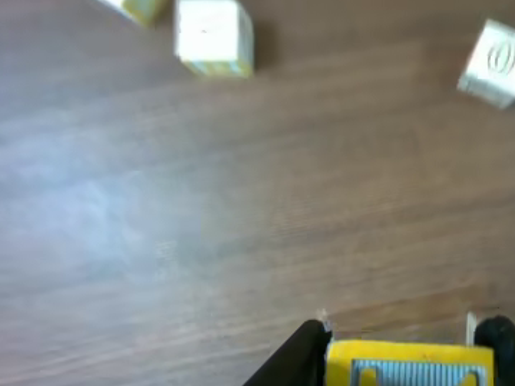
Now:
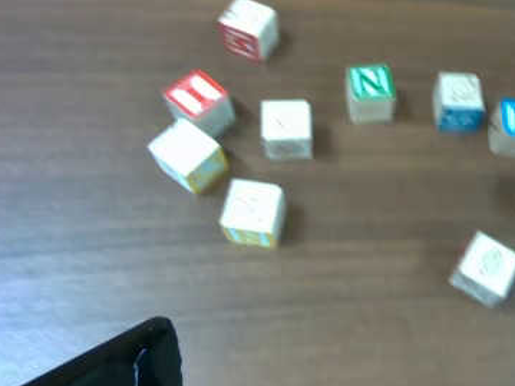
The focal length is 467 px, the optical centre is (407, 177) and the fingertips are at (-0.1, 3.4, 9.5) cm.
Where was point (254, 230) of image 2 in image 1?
[219, 58]
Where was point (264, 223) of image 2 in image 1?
[226, 47]
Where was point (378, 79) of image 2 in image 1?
out of view
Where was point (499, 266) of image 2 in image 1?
[513, 58]
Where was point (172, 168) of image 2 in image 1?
out of view
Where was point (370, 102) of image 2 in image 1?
out of view
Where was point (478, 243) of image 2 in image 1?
[487, 35]
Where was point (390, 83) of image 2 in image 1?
out of view
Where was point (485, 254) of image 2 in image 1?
[495, 48]
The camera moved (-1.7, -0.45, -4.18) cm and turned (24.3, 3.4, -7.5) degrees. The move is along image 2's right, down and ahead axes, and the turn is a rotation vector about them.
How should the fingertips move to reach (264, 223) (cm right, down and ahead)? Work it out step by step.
In image 1: (226, 47)
Lens distortion: small
Corrected for the turn = (226, 47) rotated by (-24.3, -3.4, 7.5) degrees = (206, 224)
Shift in x = 206 - 264 = -58 px
Pixels from centre = 206 - 407 = -201 px
Depth = (focal length * move right - pixels from centre * move ahead) / shift = (467 * (-1.7) - (-201) * (-4.18)) / (-58) = (-793.9 - 840.18) / (-58) = -1634.08 / (-58) = 28.2 cm
Right of the camera = (x - centre x) * depth / focal length = (264 - 407) * 28.2 / 467 = -8.6 cm
Down from the camera = (y - centre y) * depth / focal length = (223 - 177) * 28.2 / 467 = 2.8 cm
Offset = (right, down, depth) - fingertips = (-8.6, 2.8, 28.2) - (-0.1, 3.4, 9.5) = (-8.5, -0.6, 18.7) cm
Would the fingertips close on that exact spot? no
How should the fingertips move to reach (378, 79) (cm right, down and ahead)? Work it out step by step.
In image 1: out of view, so can't triangulate
Depth by eye: about 33.6 cm
Right of the camera = (x - centre x) * depth / focal length = (378 - 407) * 33.6 / 467 = -2.1 cm
Down from the camera = (y - centre y) * depth / focal length = (79 - 177) * 33.6 / 467 = -7.1 cm
Offset = (right, down, depth) - fingertips = (-2.1, -7.1, 33.6) - (-0.1, 3.4, 9.5) = (-2.0, -10.5, 24.1) cm
Would the fingertips close on that exact spot? no
